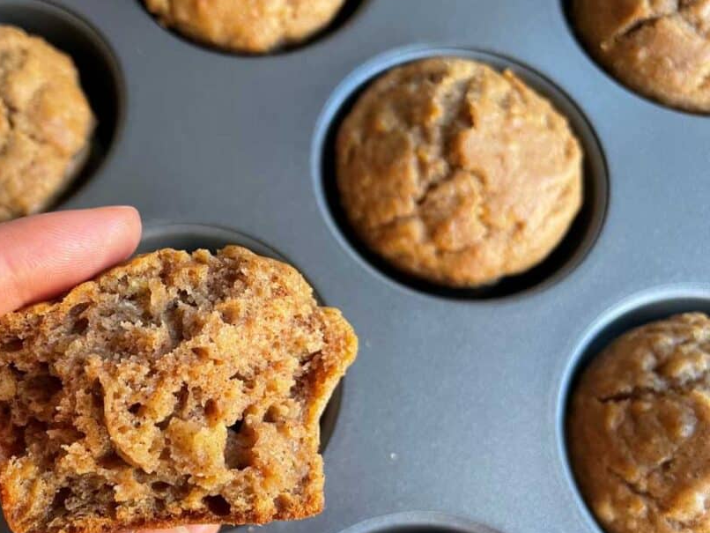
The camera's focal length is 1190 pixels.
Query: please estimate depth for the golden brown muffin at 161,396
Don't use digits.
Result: Twenty centimetres
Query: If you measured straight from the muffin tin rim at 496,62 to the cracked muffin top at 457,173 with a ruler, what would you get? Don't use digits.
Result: Four centimetres
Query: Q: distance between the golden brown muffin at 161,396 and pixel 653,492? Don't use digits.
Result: Eleven centimetres
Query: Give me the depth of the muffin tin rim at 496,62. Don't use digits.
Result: Twenty-eight centimetres
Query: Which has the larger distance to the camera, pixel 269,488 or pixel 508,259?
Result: Pixel 508,259
